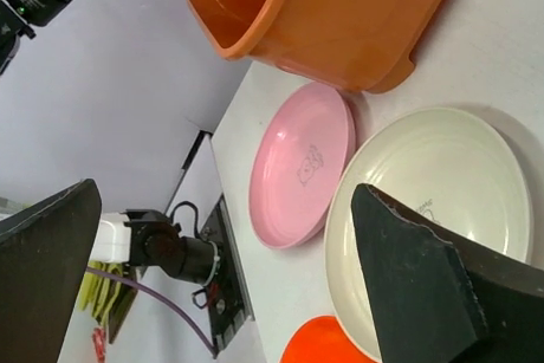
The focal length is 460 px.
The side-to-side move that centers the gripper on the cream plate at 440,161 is 16.3cm right.
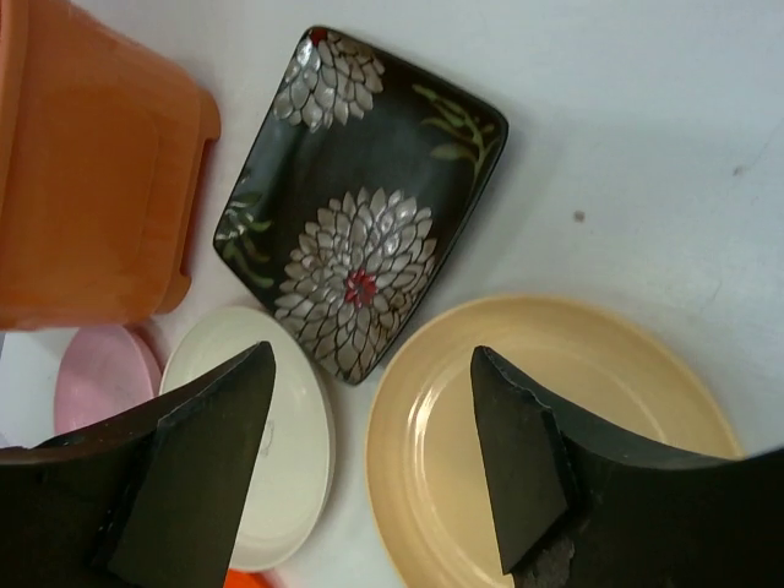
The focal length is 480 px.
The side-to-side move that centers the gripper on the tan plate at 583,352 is 10.6cm right.
